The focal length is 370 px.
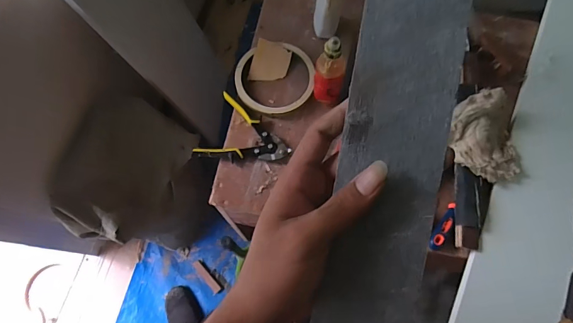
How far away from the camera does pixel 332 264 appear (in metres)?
0.257

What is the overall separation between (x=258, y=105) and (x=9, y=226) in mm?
647

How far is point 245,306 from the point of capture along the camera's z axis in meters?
0.248

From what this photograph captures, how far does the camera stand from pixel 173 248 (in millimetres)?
1332

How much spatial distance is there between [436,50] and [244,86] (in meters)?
0.615

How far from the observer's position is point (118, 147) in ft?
3.217

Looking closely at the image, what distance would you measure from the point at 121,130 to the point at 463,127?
827 millimetres

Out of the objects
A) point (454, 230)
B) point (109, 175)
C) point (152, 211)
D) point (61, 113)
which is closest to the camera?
point (454, 230)

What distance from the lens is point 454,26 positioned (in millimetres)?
238

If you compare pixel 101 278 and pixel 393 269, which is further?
pixel 101 278

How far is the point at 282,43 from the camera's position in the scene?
2.762ft

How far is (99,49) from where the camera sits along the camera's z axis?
35.42 inches

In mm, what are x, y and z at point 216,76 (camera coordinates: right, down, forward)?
(-264, -321, 1400)

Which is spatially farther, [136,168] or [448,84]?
[136,168]

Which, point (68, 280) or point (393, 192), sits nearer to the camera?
point (393, 192)

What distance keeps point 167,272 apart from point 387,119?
1296 mm

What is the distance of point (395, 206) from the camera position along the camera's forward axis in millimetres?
247

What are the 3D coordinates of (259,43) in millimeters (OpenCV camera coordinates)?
(-61, -266, 836)

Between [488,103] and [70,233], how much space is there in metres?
1.052

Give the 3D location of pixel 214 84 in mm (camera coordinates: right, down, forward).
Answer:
(-270, -287, 1385)

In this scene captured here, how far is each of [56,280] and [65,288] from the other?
0.043 m

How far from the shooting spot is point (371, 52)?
24.6cm

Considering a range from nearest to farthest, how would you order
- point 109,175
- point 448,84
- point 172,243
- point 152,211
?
point 448,84
point 109,175
point 152,211
point 172,243
